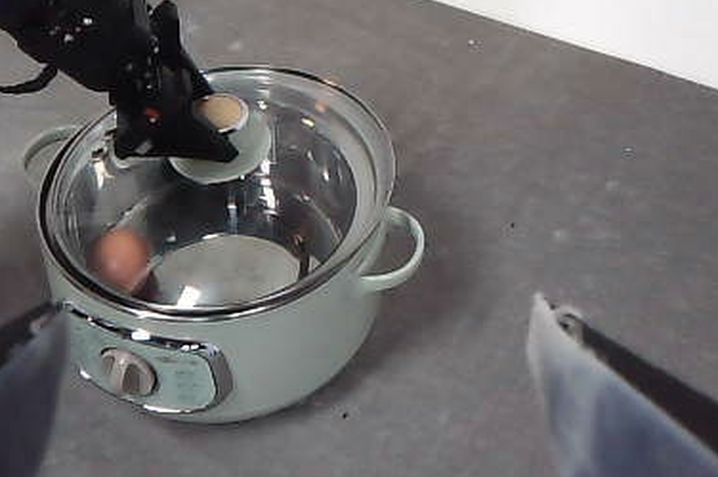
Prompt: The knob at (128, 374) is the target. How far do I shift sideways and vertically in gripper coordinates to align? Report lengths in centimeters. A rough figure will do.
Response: left: 11, then down: 25

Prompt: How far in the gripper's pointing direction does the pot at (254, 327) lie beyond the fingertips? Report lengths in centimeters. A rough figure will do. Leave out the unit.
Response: 33

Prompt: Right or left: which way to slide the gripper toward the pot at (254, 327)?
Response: left

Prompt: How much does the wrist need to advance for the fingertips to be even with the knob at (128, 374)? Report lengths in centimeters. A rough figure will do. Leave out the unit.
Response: 33

